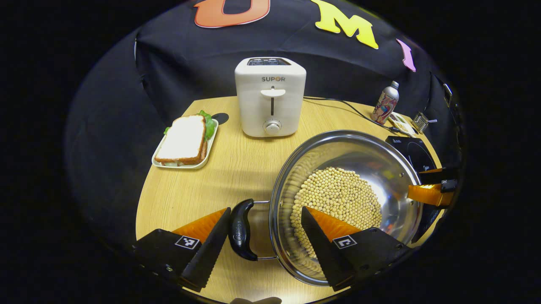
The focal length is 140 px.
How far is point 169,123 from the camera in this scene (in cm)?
44.5

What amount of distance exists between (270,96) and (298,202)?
17.5 cm

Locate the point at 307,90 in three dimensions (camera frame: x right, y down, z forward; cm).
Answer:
(15.3, -29.5, 47.9)

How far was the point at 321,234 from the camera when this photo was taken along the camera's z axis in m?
0.09

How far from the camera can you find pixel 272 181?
8.24 inches

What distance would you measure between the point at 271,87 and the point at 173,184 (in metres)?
0.24

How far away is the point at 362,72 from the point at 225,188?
0.70m

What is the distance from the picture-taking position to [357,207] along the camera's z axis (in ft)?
0.56

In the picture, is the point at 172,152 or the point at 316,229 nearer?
the point at 316,229

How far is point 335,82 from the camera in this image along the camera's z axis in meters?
0.44

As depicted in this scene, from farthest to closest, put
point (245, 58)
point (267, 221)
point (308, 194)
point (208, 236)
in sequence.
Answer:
point (245, 58) → point (308, 194) → point (267, 221) → point (208, 236)

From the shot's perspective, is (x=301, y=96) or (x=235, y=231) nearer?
(x=235, y=231)

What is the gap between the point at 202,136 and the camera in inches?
8.63

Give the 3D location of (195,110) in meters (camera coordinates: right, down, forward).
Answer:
(-0.221, -0.147, 0.338)

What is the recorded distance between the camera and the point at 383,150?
17.6 centimetres

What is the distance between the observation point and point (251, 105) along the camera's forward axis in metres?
0.20

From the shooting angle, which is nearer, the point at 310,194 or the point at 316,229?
the point at 316,229

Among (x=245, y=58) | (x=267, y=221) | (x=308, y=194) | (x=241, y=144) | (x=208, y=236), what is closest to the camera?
(x=208, y=236)

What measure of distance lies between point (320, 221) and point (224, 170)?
6.76 inches

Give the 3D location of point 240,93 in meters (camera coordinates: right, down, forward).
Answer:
(-0.045, -0.108, 0.188)

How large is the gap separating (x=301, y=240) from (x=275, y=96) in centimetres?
22.7

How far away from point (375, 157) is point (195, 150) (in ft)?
1.02

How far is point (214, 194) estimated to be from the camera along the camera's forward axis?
186 mm
